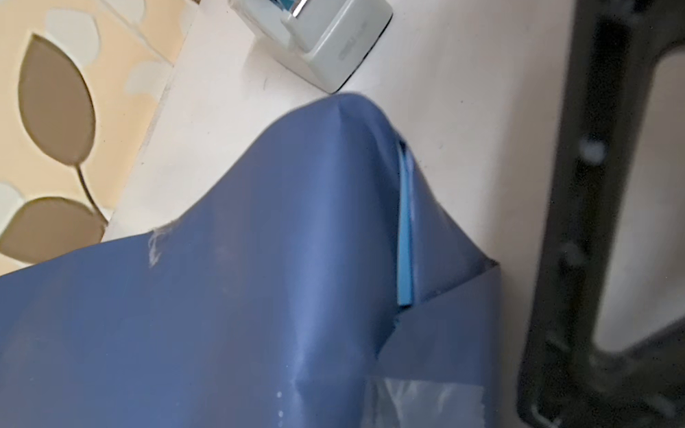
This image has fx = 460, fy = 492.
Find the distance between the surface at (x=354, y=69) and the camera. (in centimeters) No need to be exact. Roughly 27 cm.
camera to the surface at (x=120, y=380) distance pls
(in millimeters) Looks like 132 mm.
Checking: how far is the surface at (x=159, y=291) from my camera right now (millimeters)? Depth: 142 mm.
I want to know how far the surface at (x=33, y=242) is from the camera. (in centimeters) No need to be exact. Close to 44 cm.
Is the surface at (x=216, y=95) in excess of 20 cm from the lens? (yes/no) Yes
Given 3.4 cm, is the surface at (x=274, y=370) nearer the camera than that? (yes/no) No
